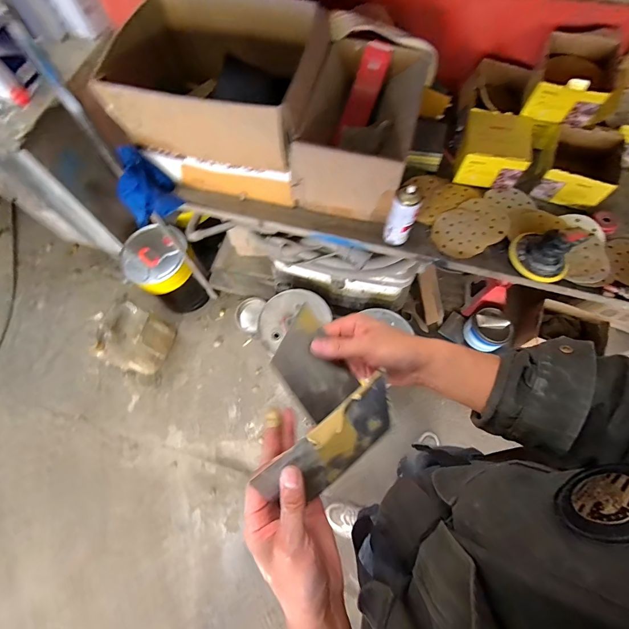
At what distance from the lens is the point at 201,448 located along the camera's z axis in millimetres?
1438

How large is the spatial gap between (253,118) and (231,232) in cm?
68.2

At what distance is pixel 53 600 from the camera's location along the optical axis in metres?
1.259

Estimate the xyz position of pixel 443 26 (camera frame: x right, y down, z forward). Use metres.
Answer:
(0.353, -0.789, 0.927)

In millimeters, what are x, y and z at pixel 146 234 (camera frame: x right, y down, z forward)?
(-661, -315, 1333)

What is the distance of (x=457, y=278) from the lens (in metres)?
1.365

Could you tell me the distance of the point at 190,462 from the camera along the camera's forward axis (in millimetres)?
1415

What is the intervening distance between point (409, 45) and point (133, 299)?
143.7 cm

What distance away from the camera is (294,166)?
76.7 cm

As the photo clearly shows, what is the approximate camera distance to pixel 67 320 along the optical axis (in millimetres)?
1606

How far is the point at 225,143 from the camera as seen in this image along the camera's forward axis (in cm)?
79.6

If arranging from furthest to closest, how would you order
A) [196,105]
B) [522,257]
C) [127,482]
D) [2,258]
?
[2,258]
[127,482]
[522,257]
[196,105]

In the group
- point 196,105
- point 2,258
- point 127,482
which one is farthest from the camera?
point 2,258

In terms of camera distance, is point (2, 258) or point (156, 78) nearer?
point (156, 78)

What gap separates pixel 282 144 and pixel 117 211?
882mm

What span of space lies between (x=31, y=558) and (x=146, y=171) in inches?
60.20

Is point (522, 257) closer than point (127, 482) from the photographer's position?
Yes

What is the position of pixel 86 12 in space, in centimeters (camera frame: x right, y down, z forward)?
(-65.0, -85.9, 96.4)

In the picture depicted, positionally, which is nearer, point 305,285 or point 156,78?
point 156,78

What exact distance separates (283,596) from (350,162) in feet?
2.381

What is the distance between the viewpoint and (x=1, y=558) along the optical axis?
134.0cm

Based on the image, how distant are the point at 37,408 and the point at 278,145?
1.592m

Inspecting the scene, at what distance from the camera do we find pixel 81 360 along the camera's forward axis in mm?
1547
